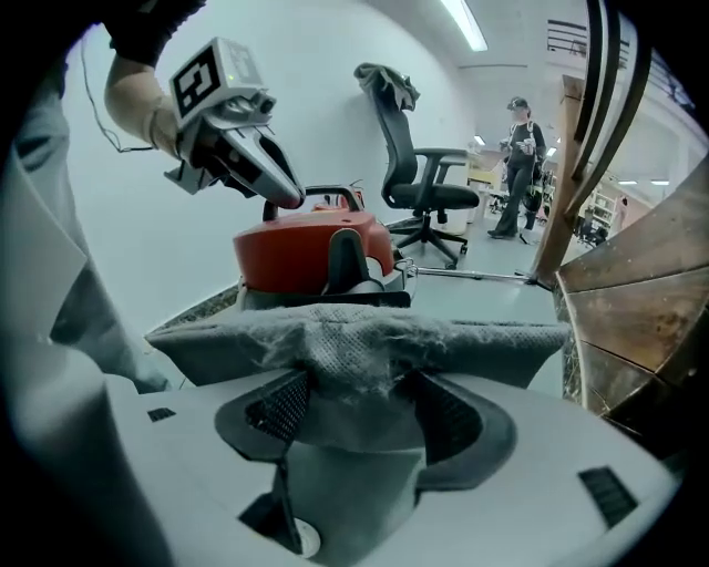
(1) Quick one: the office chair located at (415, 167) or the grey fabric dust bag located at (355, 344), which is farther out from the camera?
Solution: the office chair
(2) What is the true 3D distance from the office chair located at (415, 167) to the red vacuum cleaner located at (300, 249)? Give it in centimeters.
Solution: 136.9 cm
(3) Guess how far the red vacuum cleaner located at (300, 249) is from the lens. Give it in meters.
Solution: 0.145 m
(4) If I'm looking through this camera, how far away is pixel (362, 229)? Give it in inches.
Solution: 6.1 in
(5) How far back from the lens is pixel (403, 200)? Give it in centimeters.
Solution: 90.1 cm
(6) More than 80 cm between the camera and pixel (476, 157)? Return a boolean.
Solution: true
